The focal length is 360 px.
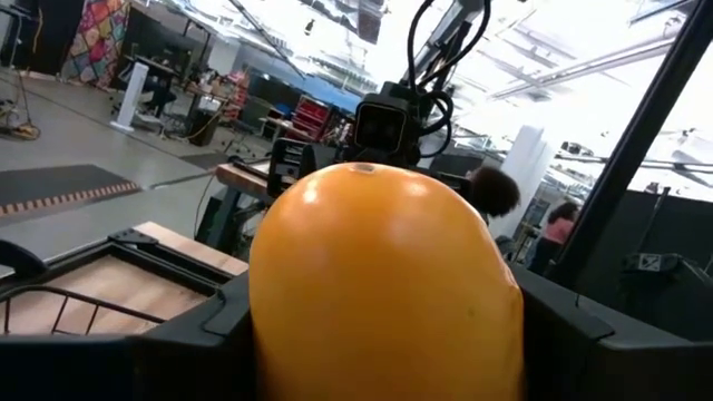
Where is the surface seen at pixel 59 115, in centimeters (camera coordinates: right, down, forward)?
(-339.0, -99.9, 404.0)

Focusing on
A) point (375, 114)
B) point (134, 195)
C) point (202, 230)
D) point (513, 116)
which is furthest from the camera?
point (513, 116)

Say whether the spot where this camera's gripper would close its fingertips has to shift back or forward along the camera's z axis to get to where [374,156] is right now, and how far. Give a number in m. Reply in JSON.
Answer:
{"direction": "forward", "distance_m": 0.222}

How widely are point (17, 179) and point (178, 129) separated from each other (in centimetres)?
299.9

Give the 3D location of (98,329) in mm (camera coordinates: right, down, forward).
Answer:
(-326, 158, 447)

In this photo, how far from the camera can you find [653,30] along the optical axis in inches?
100.46

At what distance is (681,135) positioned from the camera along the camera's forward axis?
3.575 metres

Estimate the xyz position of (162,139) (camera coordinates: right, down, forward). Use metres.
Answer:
(-2.681, -0.868, 4.887)

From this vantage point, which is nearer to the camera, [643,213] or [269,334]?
[269,334]

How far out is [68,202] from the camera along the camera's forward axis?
2.396 metres

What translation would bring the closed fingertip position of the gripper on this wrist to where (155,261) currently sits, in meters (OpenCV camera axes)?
(-0.361, 0.081, 0.510)

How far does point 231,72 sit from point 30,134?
2815mm

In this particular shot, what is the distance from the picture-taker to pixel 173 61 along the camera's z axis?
5.050 meters

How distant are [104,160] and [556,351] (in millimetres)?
4128

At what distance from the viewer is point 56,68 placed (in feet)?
15.236

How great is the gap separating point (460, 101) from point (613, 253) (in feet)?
9.449

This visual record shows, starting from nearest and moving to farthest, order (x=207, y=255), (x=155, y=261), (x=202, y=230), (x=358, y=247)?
(x=358, y=247)
(x=155, y=261)
(x=207, y=255)
(x=202, y=230)

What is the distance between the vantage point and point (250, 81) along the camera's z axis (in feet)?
17.724

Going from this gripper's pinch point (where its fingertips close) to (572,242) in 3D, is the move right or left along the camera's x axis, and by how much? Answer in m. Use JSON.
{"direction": "right", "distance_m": 0.346}

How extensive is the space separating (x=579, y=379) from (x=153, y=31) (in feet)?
20.468

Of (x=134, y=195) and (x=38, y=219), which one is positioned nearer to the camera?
(x=38, y=219)

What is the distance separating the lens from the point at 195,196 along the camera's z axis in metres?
3.513

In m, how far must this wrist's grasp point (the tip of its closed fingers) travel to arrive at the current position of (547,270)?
0.610

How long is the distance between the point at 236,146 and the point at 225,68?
3.885ft

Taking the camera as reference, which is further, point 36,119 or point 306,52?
point 306,52

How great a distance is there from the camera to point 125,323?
47.4 centimetres

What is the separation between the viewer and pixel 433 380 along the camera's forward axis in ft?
0.201
